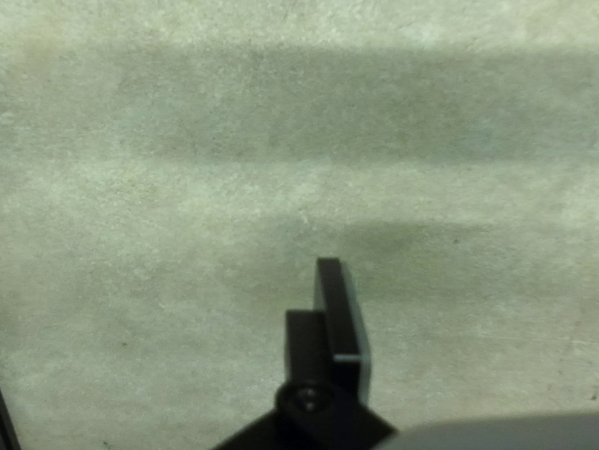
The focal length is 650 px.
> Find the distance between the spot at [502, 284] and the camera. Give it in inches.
11.5 inches
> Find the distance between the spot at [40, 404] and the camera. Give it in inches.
13.4 inches
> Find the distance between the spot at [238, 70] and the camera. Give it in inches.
9.0 inches
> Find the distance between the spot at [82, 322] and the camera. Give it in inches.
11.9 inches
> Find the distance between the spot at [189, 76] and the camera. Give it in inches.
9.1 inches
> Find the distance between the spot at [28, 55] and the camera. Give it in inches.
8.8 inches
